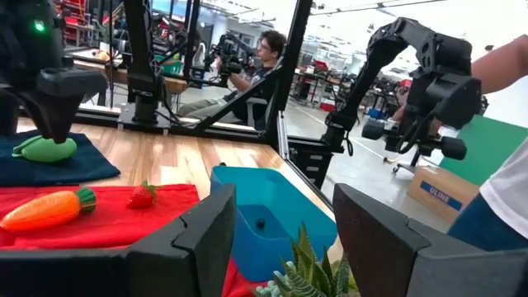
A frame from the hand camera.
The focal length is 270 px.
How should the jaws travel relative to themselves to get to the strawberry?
Left: 19.4 cm, down: 14.7 cm and forward: 25.0 cm.
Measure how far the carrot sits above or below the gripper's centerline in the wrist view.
Down: 11.6 cm.
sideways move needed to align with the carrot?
Left: 26.0 cm.
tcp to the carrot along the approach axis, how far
About 17.3 cm.
